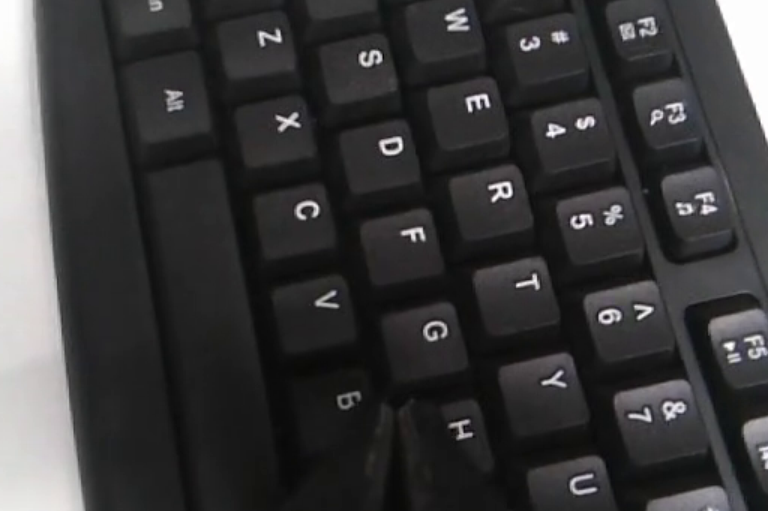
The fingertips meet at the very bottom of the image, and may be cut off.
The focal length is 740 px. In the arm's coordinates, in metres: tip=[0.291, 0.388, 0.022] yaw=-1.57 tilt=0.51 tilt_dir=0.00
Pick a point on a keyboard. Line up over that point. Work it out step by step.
Keyboard: at (474, 186)
Spot straight below the gripper: (392, 485)
Offset right in the image ≈ 0.015 m
Offset up in the image ≈ 0.056 m
Image right, in the arm's axes = (cos(yaw), sin(yaw)) = (cos(-1.57), sin(-1.57)) = (0.001, -1.000)
Image up, in the arm's axes = (-sin(yaw), cos(yaw)) = (1.000, 0.001)
Move = offset right × image right + offset up × image up = 0.015 × (0.001, -1.000) + 0.056 × (1.000, 0.001) = (0.056, -0.015) m
New position = tip + move = (0.291, 0.388) + (0.056, -0.015) = (0.347, 0.373) m
Length of the move = √(0.056² + (-0.015)²) = 0.058 m
Lined up to begin with (within 0.02 m)? 0.058 ≥ 0.02, so no
